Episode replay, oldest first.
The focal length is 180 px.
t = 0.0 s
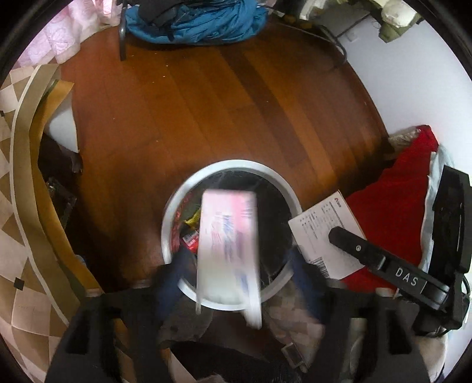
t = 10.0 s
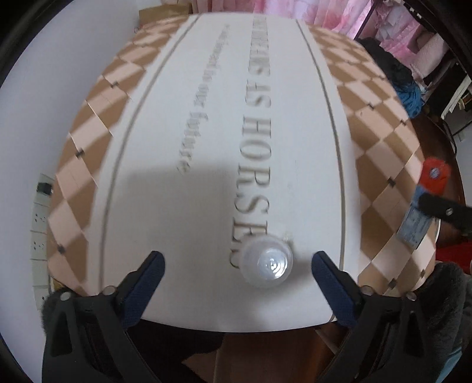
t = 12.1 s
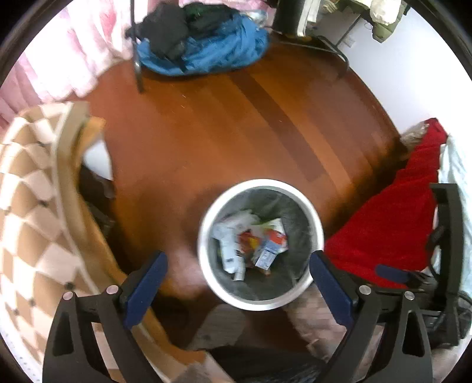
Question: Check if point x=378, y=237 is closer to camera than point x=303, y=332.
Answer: No

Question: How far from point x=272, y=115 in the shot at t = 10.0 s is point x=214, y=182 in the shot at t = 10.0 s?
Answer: 88 mm

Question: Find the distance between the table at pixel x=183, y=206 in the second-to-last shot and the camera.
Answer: 137 mm

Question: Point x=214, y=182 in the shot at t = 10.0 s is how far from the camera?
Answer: 142 mm

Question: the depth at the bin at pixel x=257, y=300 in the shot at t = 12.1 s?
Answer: 296 mm

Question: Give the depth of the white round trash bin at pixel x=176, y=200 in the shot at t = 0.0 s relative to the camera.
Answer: 232 mm

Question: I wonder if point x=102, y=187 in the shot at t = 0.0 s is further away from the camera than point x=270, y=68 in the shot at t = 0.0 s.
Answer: No

